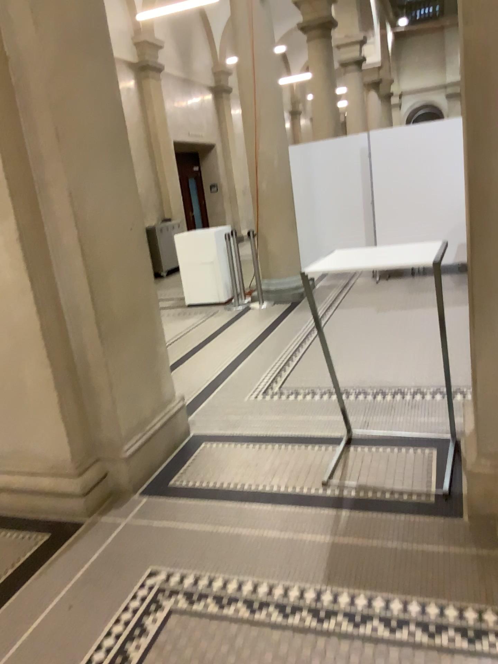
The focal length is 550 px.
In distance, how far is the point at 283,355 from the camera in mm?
4848

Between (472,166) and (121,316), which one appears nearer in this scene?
(472,166)

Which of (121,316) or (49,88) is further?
(121,316)

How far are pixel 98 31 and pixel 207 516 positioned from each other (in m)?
2.50

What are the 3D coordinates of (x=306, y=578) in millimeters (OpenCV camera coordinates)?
(228, 991, 2154)

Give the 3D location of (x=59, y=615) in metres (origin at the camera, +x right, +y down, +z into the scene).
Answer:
(-0.73, 1.12, 2.13)

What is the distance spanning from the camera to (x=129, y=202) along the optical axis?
123 inches

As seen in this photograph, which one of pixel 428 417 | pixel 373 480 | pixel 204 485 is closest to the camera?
pixel 373 480

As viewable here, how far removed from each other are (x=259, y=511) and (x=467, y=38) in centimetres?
214

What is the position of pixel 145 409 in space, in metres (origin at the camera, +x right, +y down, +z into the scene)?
(-0.58, 0.48, 3.14)

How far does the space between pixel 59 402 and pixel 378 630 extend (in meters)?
1.76

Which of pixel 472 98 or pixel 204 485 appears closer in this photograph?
pixel 472 98

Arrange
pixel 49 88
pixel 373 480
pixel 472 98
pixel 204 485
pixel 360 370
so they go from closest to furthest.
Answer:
1. pixel 472 98
2. pixel 49 88
3. pixel 373 480
4. pixel 204 485
5. pixel 360 370

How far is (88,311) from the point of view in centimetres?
275

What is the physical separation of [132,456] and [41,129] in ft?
5.60

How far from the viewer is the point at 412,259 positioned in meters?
2.50

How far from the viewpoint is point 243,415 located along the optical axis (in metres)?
3.77

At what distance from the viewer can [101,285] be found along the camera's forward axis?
112 inches

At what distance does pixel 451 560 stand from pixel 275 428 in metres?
1.52

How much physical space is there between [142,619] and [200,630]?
9.1 inches

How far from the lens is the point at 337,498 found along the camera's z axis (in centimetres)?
265

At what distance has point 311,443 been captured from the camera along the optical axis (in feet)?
10.6

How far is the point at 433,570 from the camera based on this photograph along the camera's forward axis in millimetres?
2105
